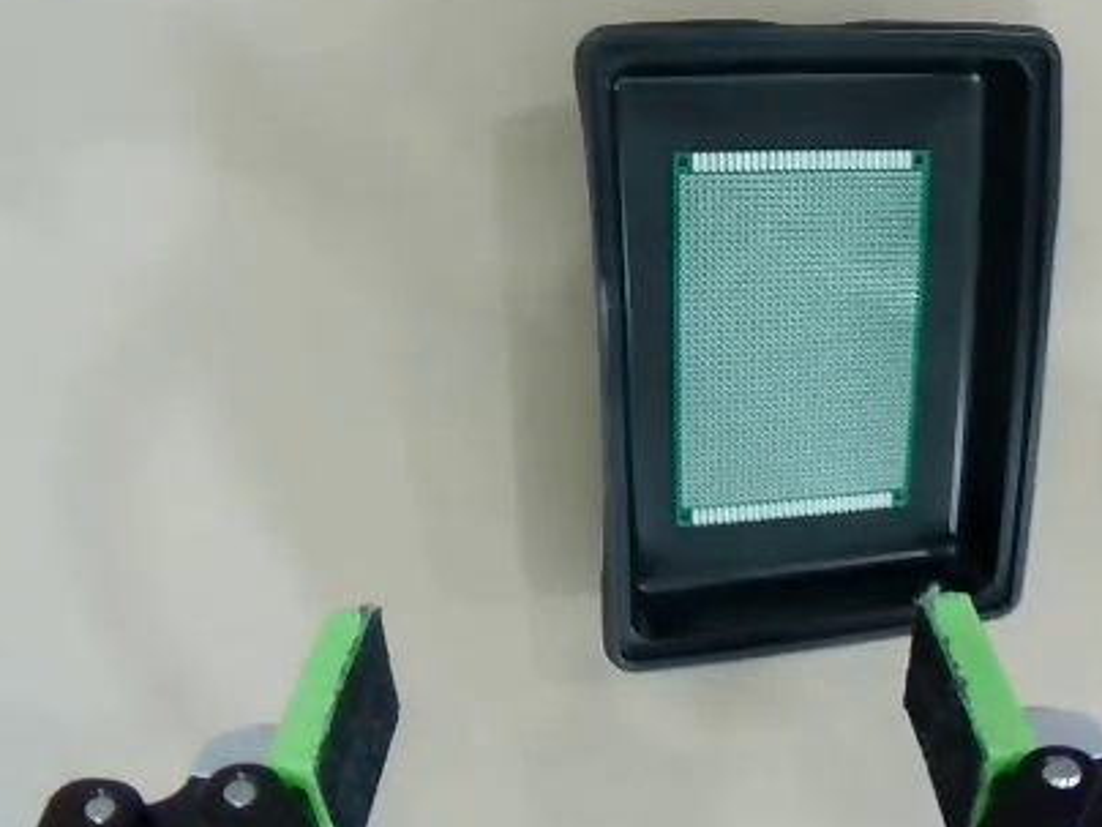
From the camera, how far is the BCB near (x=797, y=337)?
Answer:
About 0.304 m.
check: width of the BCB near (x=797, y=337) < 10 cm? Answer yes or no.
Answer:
Yes.
